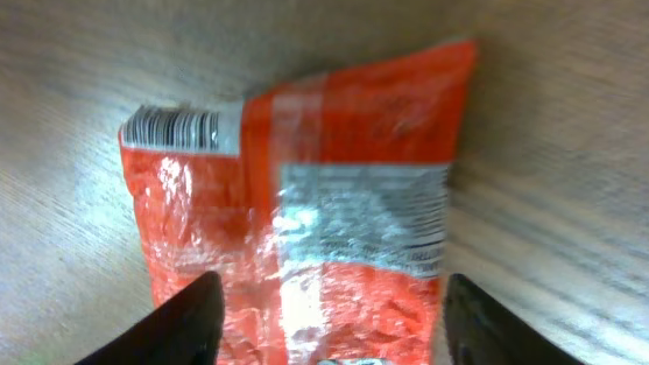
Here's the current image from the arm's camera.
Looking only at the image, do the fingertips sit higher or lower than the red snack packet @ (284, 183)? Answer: lower
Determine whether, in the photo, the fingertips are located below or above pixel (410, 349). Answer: above
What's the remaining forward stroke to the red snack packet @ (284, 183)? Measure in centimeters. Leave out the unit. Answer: 1.4
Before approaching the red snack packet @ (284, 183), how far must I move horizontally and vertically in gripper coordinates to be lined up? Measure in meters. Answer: 0.012 to the left / 0.023 up
